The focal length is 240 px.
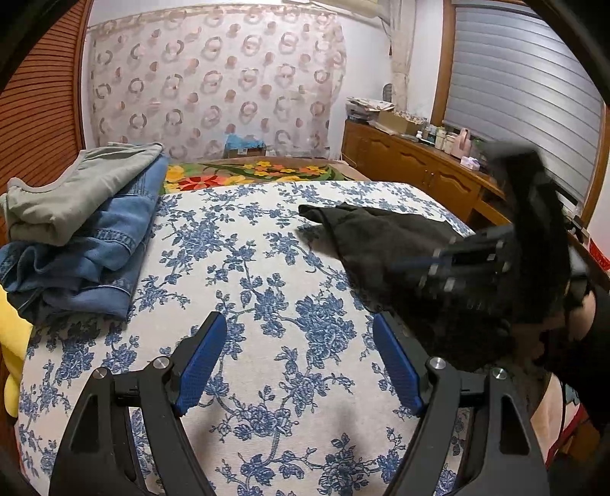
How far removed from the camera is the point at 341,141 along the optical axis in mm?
2152

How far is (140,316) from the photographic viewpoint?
0.165 m

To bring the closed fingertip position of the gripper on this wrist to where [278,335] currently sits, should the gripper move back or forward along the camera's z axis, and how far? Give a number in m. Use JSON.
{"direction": "forward", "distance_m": 0.045}

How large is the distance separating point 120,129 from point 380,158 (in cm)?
220.5

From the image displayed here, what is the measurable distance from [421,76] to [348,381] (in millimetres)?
2375

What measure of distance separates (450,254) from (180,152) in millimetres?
2103

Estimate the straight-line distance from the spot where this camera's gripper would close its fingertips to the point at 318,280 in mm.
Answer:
98

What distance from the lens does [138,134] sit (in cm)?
142.2

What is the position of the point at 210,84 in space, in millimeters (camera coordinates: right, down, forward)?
(-717, -1388, 1429)

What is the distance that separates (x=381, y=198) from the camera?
40.2 centimetres

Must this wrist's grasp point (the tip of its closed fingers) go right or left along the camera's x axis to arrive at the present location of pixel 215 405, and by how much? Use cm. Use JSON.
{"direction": "left", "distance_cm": 5.5}

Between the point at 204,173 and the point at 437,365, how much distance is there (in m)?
1.280

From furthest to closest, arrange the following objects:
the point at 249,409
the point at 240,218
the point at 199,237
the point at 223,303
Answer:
the point at 240,218, the point at 199,237, the point at 223,303, the point at 249,409

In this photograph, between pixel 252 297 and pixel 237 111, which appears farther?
pixel 237 111

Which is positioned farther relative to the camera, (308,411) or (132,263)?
(132,263)

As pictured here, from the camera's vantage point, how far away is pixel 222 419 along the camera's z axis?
0.118 meters

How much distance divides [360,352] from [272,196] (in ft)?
0.859

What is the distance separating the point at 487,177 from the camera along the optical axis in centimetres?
108.1

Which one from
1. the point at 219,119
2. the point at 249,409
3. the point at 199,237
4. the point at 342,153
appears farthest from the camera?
the point at 342,153

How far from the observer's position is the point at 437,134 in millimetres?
1445

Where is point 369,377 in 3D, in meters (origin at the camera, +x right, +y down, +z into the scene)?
(0.052, 0.090, 0.153)

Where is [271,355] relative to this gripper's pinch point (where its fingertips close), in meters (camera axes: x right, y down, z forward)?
(-0.020, 0.037, 0.031)

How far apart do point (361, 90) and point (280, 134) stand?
96.6 centimetres

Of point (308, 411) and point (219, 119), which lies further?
point (219, 119)

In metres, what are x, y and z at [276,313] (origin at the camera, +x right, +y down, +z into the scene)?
(-0.019, 0.047, 0.190)

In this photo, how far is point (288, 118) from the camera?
1837 mm

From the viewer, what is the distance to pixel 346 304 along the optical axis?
8.13 inches
